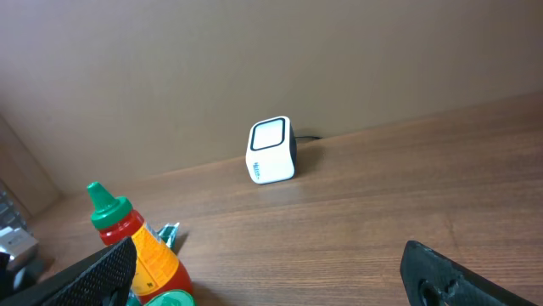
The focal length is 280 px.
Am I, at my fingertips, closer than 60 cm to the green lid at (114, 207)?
yes
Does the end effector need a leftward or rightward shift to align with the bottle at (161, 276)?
left
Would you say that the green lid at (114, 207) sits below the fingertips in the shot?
no
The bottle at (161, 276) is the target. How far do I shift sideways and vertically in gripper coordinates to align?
left 122 mm, down 185 mm
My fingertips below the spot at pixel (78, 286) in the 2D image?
no
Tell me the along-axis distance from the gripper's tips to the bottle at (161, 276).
150 mm
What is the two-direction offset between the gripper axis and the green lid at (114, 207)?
left 162 mm, down 100 mm
